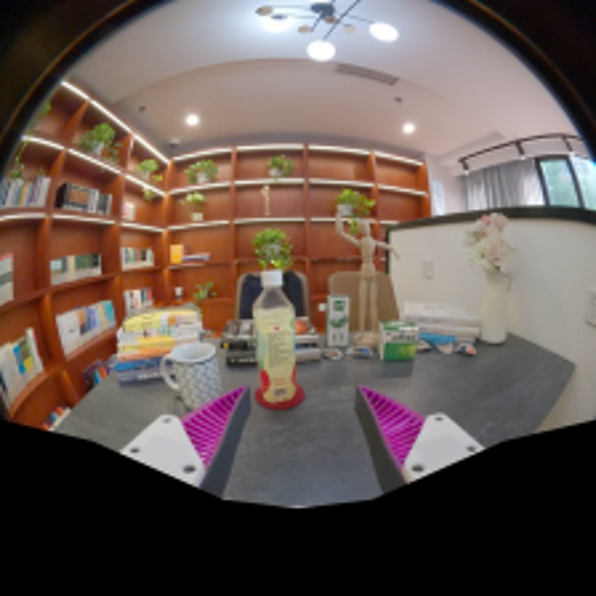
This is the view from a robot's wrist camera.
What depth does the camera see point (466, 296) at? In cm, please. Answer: 78.4 cm
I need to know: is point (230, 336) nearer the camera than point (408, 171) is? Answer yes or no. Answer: yes
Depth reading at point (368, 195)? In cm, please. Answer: 251.6 cm
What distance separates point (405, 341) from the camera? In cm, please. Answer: 48.0 cm
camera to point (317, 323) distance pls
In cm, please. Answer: 273.2 cm
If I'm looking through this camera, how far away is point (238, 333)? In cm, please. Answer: 56.3 cm
